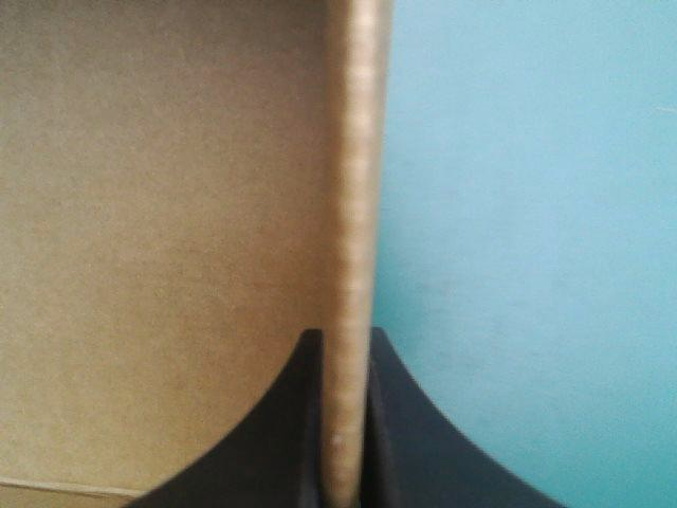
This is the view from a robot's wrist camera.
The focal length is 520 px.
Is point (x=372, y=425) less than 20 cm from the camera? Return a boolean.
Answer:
true
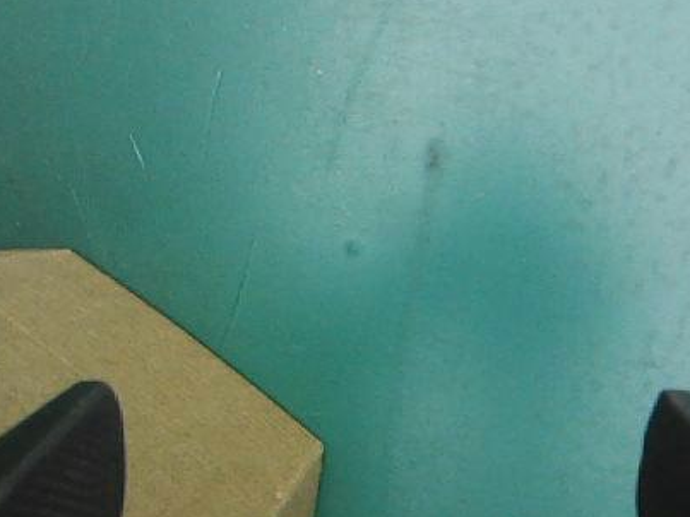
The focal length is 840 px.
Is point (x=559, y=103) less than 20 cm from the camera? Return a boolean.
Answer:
false
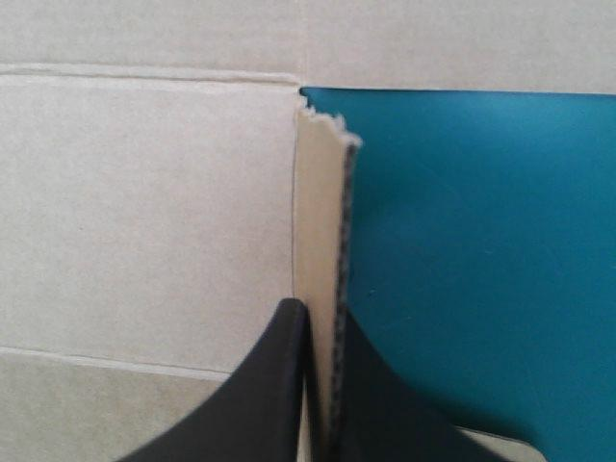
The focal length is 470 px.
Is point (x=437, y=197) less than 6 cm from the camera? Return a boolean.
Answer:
false
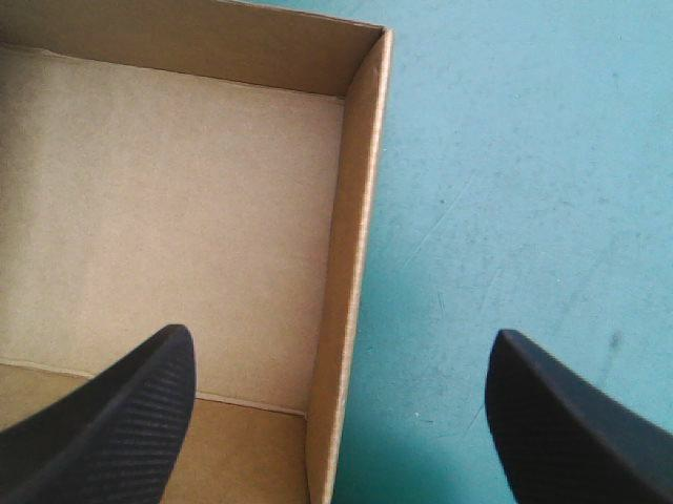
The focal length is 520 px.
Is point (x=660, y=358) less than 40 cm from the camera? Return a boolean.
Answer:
true
